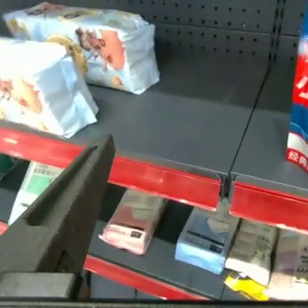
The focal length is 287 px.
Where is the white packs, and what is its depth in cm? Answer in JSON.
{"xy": [8, 81], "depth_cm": 33.0}
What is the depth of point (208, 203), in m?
0.333
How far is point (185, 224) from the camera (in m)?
0.745
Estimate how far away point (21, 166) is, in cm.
91.4
